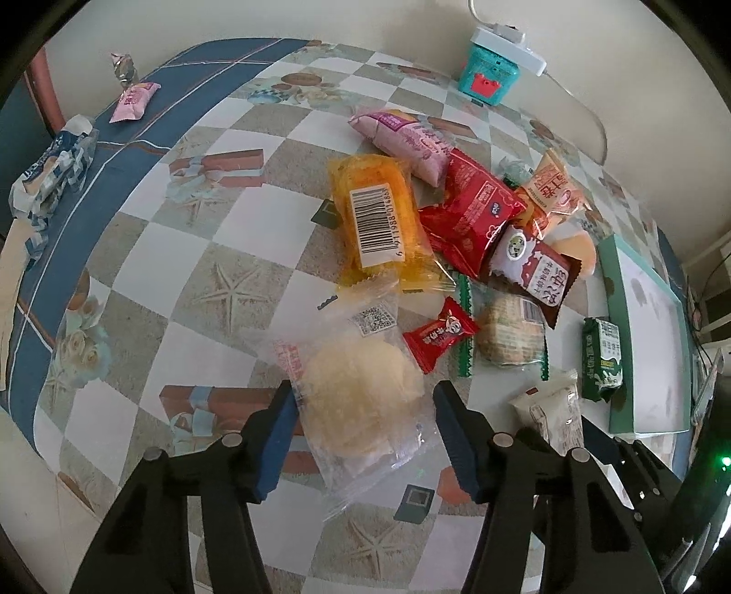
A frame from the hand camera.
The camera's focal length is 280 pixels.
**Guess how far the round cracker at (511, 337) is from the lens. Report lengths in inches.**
Approximately 6.5 inches.

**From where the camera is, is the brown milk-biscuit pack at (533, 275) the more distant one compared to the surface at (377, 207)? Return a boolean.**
True

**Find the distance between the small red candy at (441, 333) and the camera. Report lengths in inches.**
Approximately 6.4 inches.

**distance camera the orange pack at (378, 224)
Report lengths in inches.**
Approximately 5.9 inches.

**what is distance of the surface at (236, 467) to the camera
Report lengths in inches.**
Approximately 2.6 inches.

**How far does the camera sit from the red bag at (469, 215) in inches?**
Approximately 6.6 inches.

